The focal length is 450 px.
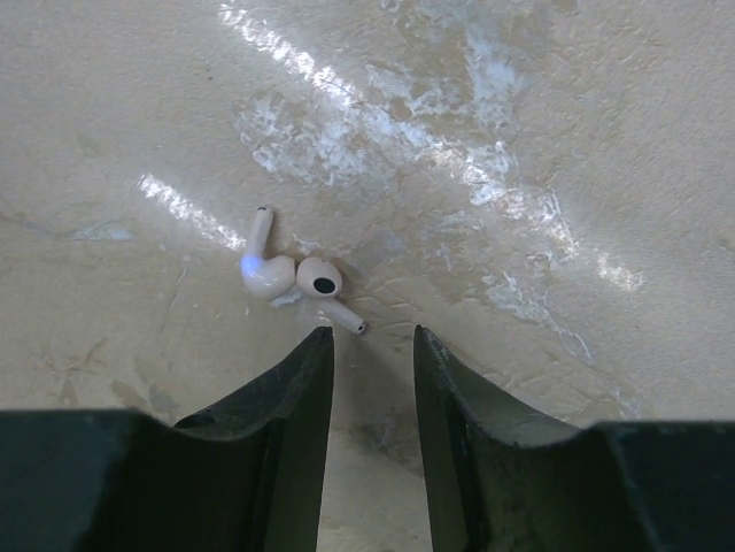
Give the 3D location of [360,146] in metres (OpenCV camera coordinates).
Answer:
(-0.006, -0.047, 0.155)

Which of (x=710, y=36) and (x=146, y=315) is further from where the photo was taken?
(x=146, y=315)

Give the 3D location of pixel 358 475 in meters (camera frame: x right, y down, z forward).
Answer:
(-0.007, 0.074, 0.173)

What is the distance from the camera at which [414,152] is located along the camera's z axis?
0.154 metres

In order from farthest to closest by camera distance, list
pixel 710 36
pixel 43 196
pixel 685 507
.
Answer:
pixel 43 196 > pixel 710 36 > pixel 685 507

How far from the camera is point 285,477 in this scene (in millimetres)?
69

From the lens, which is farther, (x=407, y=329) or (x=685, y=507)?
(x=407, y=329)

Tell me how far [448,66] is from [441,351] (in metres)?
0.095

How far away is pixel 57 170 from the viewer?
0.545 ft

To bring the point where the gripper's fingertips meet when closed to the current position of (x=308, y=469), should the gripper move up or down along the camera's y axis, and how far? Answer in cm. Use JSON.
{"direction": "down", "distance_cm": 2.0}

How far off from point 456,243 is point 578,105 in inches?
2.34

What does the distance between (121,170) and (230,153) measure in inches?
1.66

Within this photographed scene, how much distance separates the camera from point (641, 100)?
145mm

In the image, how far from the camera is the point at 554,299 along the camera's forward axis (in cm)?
15.7

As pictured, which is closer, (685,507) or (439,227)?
(685,507)

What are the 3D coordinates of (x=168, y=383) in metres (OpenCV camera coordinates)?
(-0.081, 0.039, 0.175)

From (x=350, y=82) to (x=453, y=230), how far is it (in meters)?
0.061

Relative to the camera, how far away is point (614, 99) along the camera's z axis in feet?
0.477

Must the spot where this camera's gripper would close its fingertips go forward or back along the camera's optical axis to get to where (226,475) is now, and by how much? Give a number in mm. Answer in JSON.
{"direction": "back", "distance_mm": 99}

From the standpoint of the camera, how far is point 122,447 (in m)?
0.033

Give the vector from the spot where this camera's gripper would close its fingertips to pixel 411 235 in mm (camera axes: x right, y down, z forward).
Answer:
(14, -35, 8)

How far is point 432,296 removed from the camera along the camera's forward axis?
0.160m

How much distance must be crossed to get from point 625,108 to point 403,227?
82 millimetres

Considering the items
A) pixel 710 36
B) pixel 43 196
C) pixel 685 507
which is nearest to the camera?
pixel 685 507

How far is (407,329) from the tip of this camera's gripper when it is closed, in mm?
18

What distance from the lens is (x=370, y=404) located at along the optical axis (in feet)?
0.552

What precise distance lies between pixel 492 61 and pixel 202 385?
0.511 feet
